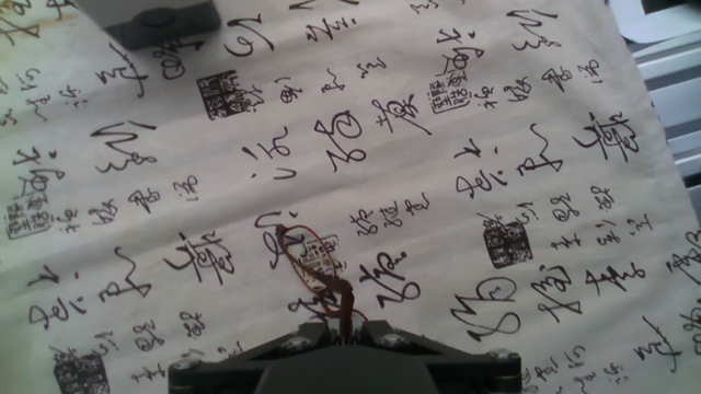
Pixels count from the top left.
(1) Could you estimate how far the spot at pixel [342, 141] is from the camera (cm)? Answer in JSON.
Solution: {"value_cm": 35.5}
(2) How far away does the spot at pixel [320, 60] sit from the point where this was shot (cm)? Answer in JSON.
Solution: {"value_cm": 35.7}
(3) Depth to the spot at pixel [79, 314], please. [cm] Answer in JSON.
Solution: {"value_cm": 33.4}
(4) Give the 3D distance separating the spot at pixel [320, 60] and the spot at pixel [342, 141]. [cm] Answer in JSON.
Solution: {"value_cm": 6.1}
(5) what depth is the spot at pixel [374, 284] at
[cm] Answer in JSON.
Solution: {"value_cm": 34.9}
(6) The spot at pixel [14, 190] is how far from the camera (cm)? Answer in JSON.
Solution: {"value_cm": 33.7}
(7) Quick one: depth of the spot at pixel [148, 127] (cm)? Answer in JSON.
Solution: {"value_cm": 34.6}
(8) Tell me the distance from the viewpoint to the spot at pixel [510, 233]. [cm] Answer in JSON.
Solution: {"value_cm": 35.8}
